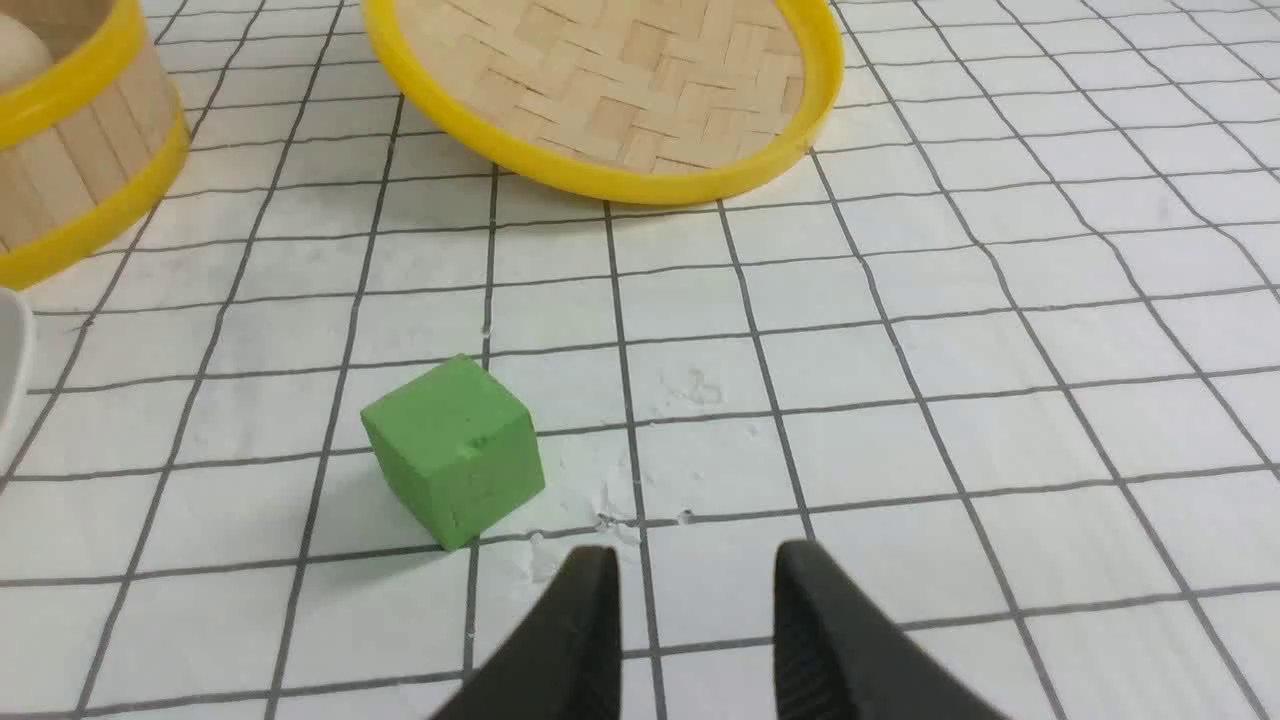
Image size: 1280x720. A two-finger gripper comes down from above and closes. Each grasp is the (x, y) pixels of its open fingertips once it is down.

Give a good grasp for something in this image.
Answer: [[374, 530], [539, 425]]

